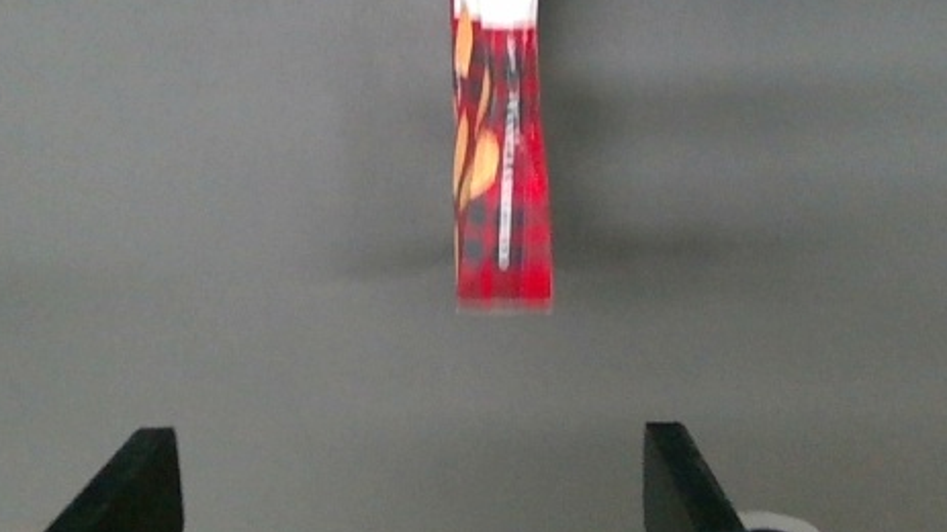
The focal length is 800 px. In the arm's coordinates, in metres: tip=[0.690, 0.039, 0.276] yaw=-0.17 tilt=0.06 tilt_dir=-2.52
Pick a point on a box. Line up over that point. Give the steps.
Box: at (498, 35)
Where the gripper would land: (449, 214)
Gap right in the image ~ 0.022 m
Gap up in the image ~ 0.075 m
Image right, in the arm's axes = (cos(yaw), sin(yaw)) = (cos(-0.17), sin(-0.17)) = (0.986, -0.169)
Image up, in the arm's axes = (-sin(yaw), cos(yaw)) = (0.169, 0.986)
Move = gap right * image right + gap up * image up = 0.022 * (0.986, -0.169) + 0.075 * (0.169, 0.986) = (0.034, 0.070) m
Goal = tip + move = (0.690, 0.039) + (0.034, 0.070) = (0.724, 0.109) m
Length of the move = sqrt(0.034**2 + 0.070**2) = 0.078 m
Lined up already (within 0.02 m)? 0.078 >= 0.02, so no
